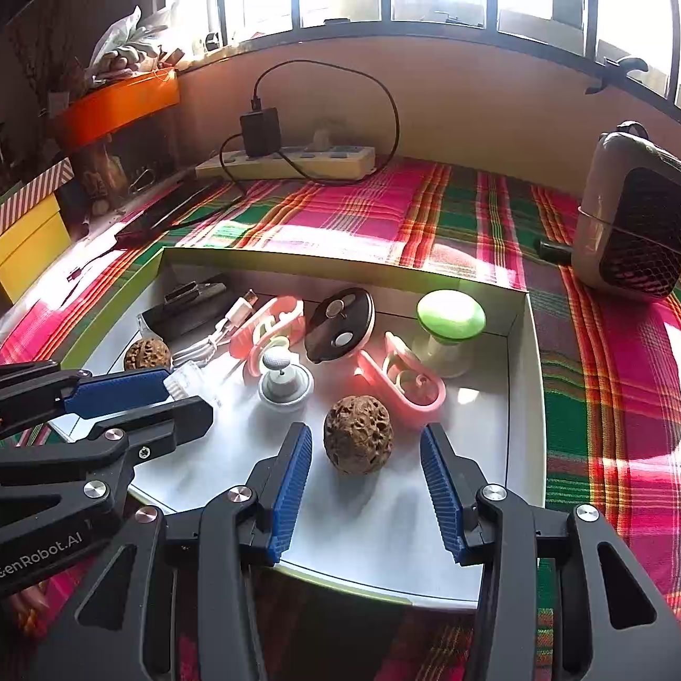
To shift a digital zoom from framing the pitted walnut to framing the cap seen at <184, 380>, which horizontal direction must the view pan in the image, left or right?
=> Left.
Compared with the cap seen at <184, 380>, which side edge of the frame is the pitted walnut farther from, left or right?
=> Left.
